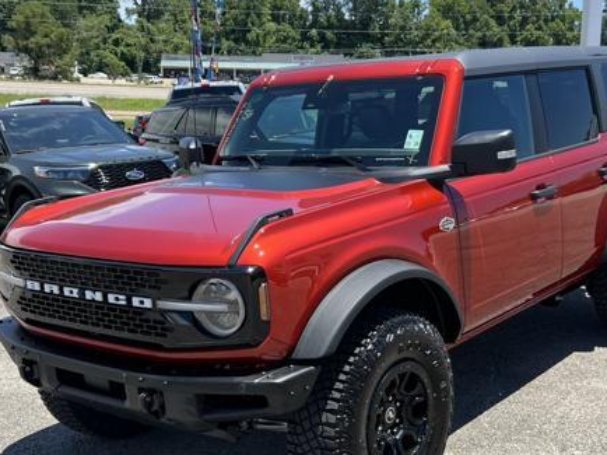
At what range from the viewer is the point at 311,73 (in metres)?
4.29

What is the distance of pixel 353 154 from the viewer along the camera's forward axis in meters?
3.76

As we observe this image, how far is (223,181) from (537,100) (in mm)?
1938

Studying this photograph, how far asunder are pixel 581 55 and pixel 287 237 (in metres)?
3.05

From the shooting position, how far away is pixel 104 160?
867cm

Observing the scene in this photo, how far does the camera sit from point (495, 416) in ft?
13.3

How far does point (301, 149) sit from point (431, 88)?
0.76 meters

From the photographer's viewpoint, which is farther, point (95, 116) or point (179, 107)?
point (179, 107)

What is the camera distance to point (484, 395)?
4.35 metres

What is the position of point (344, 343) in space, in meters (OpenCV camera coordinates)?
(0.16, 0.46, 2.92)

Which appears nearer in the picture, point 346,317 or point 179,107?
point 346,317

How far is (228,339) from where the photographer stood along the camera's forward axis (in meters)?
2.69

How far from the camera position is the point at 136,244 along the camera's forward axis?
2.89 m

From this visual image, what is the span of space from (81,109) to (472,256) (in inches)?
311

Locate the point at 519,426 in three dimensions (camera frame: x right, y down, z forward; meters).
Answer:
(1.16, 1.07, 3.90)

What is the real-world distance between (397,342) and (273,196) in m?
0.82

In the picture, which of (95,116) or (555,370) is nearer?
(555,370)

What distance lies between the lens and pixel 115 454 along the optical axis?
3968mm

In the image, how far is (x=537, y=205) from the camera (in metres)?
4.09

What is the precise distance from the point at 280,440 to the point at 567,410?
161 centimetres

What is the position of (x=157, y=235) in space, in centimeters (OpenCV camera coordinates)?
(-56, 3, 290)

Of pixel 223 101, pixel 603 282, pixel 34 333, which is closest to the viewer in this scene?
pixel 34 333

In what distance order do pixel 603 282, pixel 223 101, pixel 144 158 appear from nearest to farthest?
pixel 603 282
pixel 144 158
pixel 223 101
